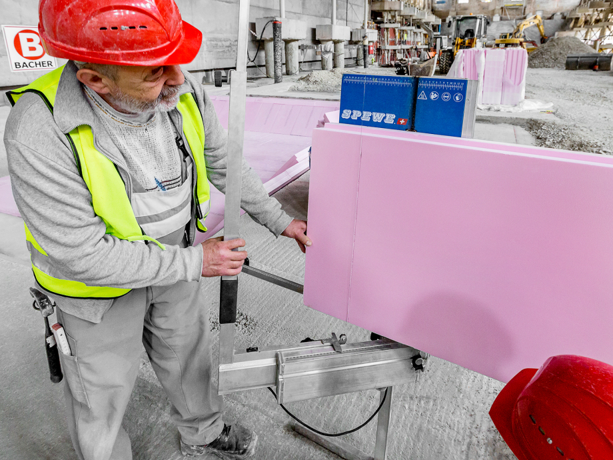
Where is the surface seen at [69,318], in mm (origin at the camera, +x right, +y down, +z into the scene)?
(-755, 280, 1385)

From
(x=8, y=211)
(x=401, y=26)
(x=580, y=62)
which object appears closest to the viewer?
(x=8, y=211)

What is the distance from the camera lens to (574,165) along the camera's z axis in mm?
958

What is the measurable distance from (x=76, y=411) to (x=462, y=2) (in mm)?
45488

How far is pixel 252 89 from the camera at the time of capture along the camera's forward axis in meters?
10.2

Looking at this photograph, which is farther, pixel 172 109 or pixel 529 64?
pixel 529 64

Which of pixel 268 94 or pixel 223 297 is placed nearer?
pixel 223 297

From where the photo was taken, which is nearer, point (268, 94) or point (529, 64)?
point (268, 94)

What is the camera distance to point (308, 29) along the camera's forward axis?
15535mm

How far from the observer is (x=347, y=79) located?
4.68ft

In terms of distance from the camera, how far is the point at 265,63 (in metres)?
13.3

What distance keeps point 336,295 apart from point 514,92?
29.3ft

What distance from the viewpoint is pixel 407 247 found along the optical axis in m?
1.31

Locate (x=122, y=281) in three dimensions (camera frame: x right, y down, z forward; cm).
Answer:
(-51, 14, 119)

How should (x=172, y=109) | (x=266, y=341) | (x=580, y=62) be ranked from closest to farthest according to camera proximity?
(x=172, y=109) < (x=266, y=341) < (x=580, y=62)

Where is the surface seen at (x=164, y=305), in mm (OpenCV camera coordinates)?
(-527, 279, 1586)

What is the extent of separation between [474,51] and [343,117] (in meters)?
8.41

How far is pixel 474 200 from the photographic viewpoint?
113cm

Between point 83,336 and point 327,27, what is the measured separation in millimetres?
15910

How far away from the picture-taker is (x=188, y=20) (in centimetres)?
1001

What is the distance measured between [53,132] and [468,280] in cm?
124

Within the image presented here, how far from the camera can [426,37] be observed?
29.2 meters

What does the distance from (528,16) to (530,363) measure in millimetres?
43472
